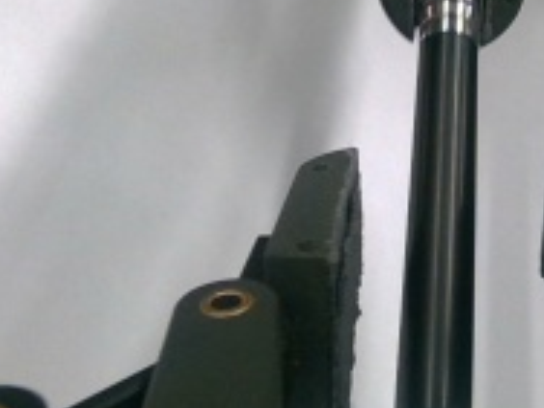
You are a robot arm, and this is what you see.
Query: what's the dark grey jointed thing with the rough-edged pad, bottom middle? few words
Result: a gripper finger
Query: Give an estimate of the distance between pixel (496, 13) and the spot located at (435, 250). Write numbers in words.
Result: Six centimetres
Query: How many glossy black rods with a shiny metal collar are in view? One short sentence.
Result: There is one.
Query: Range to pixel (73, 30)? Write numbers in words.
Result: Twenty-five centimetres
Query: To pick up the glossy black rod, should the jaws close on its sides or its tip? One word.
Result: Sides
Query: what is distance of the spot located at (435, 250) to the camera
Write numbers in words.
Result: Nine centimetres
